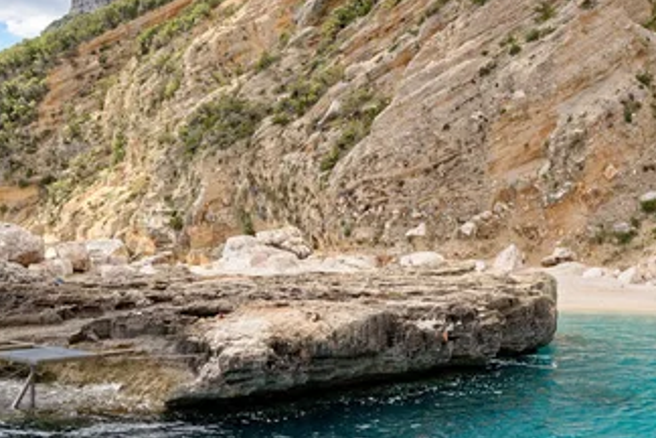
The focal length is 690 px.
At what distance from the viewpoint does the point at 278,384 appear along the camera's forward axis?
11689 millimetres

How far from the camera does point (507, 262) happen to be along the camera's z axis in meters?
32.3

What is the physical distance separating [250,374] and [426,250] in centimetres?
2523

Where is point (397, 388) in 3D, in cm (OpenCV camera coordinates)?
(144, 349, 1391)

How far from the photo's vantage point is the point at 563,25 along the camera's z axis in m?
38.3

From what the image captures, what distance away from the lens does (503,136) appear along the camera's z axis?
36.8 metres

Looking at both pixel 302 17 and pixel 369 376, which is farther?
pixel 302 17

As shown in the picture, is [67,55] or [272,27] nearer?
[272,27]

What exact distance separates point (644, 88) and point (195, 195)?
28.7 m

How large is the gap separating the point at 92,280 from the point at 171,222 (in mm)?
29188

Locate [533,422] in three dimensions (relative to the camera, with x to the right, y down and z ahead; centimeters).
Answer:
(353, 350, 1134)

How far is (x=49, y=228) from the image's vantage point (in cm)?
6083

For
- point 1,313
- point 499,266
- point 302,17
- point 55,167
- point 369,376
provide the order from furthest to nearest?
point 55,167 > point 302,17 > point 499,266 > point 1,313 > point 369,376

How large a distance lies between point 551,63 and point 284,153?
16920 mm

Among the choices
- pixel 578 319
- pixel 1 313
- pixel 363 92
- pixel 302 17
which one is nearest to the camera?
pixel 1 313

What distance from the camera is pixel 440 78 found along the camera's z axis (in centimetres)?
3955

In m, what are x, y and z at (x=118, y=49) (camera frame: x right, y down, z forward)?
(-21.34, -17.18, 75.66)

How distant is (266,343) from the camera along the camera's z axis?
1134cm

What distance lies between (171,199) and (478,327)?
37.2 meters

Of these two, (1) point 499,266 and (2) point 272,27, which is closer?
(1) point 499,266

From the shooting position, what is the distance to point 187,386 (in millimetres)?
11366

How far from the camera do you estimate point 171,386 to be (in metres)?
12.0

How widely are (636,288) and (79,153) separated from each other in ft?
178
